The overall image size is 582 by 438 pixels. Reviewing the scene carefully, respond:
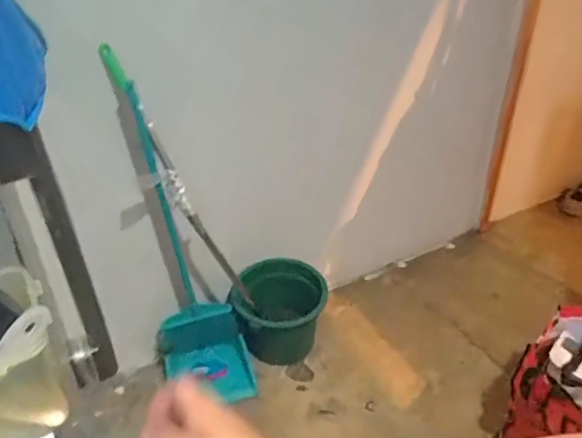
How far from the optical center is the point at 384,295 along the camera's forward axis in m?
1.952

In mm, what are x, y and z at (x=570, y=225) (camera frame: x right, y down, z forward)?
(1131, 27, 2226)

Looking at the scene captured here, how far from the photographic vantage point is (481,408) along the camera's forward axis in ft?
5.213

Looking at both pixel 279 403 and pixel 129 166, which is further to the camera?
pixel 279 403

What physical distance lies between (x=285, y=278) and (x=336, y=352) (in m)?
0.283

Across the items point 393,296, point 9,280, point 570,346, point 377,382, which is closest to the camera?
point 9,280

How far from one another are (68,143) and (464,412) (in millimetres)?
1279

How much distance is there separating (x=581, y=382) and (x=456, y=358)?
54.1cm

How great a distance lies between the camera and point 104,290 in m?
1.537

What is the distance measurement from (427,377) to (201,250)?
738mm

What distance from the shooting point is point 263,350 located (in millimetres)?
1690

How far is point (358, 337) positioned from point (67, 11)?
119.7cm

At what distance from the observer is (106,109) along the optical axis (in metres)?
1.250

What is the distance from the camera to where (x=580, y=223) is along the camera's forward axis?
2.249 metres

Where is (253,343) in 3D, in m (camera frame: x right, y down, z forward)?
(-0.114, 0.379, 1.681)

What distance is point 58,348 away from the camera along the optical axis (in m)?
0.700

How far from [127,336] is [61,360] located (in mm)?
930

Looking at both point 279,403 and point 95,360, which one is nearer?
point 95,360

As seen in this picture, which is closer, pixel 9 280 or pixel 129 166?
pixel 9 280

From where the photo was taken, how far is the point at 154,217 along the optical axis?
4.636 feet

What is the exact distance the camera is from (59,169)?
1332 mm

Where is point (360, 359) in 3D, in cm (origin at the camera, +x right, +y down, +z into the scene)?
(21.3, 43.4, 170.0)

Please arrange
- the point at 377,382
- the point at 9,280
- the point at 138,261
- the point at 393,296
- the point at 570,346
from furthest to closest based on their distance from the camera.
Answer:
the point at 393,296 > the point at 377,382 > the point at 138,261 > the point at 570,346 > the point at 9,280
